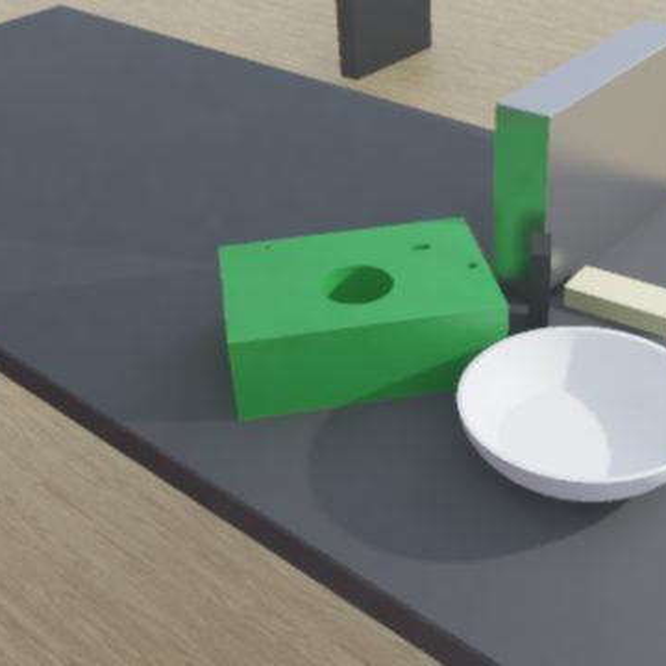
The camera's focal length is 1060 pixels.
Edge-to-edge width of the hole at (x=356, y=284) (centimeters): 5.2
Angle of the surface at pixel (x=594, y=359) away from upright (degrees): 35
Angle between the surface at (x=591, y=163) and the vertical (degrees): 0
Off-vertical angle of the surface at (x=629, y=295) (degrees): 89
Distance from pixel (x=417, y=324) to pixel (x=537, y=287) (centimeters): 10.7
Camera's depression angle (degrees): 34
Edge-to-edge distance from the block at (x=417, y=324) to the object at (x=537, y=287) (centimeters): 2.9
